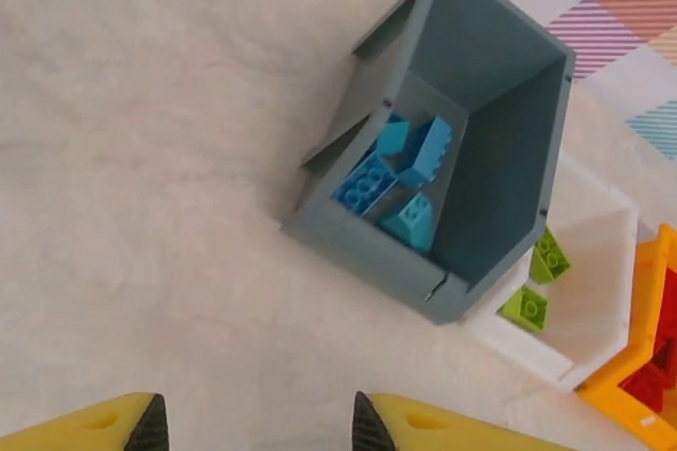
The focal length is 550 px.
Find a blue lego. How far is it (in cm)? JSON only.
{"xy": [428, 146], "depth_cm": 47.7}
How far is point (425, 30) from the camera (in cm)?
49.2
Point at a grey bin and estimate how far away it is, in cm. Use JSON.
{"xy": [456, 55], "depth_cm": 50.3}
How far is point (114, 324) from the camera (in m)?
0.366
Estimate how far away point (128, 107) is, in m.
0.415
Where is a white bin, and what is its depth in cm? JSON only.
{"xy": [593, 219], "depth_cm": 51.1}
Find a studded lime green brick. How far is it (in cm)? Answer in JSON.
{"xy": [524, 310], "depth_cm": 47.7}
